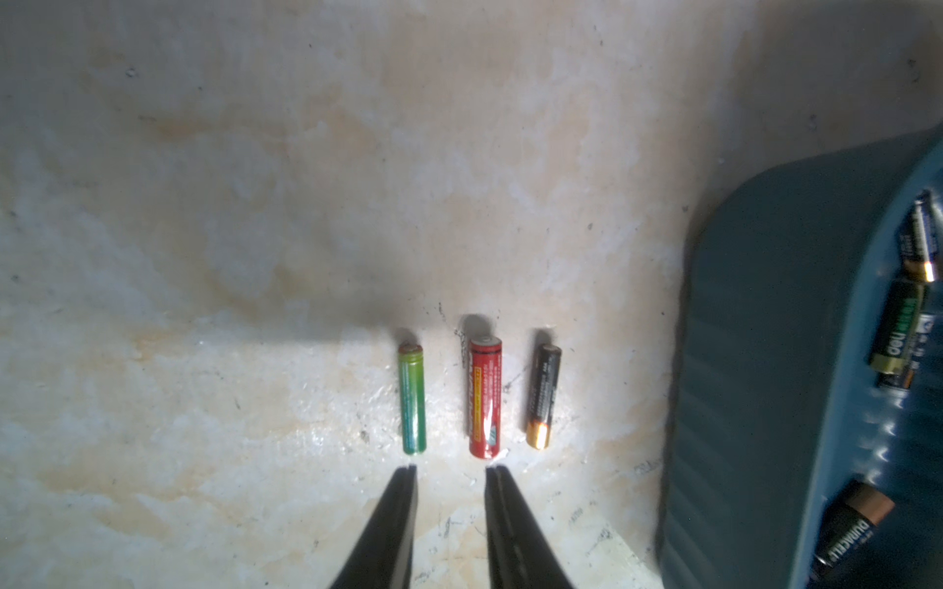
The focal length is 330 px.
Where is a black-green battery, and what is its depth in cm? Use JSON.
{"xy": [410, 350], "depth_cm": 13.0}
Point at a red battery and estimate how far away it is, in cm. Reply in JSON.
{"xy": [483, 346], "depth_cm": 12.8}
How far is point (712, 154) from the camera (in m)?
0.14
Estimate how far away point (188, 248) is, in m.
0.12
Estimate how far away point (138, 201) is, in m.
0.11
